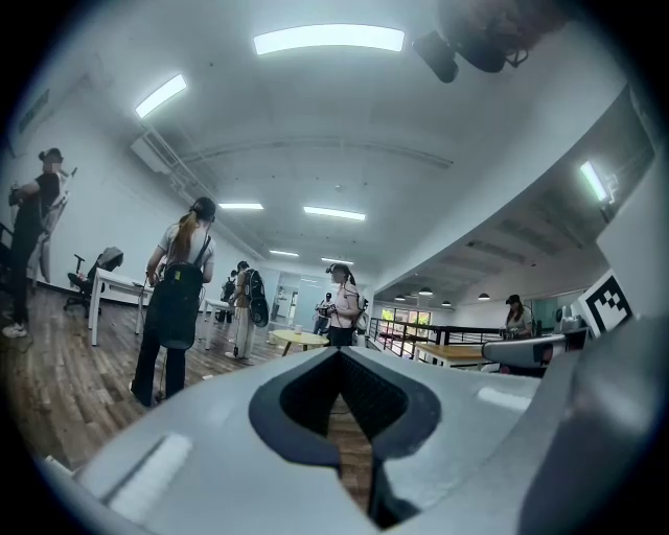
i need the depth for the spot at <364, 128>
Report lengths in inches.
I'd estimate 82.2 in.
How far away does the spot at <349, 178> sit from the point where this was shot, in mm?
I'd say 3166 mm.
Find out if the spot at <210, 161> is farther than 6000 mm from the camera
no
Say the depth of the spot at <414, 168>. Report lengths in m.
Somewhere near 2.604 m.
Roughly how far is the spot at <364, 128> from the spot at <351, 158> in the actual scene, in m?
roughly 0.665 m
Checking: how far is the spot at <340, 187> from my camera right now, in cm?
344.9 cm or so.
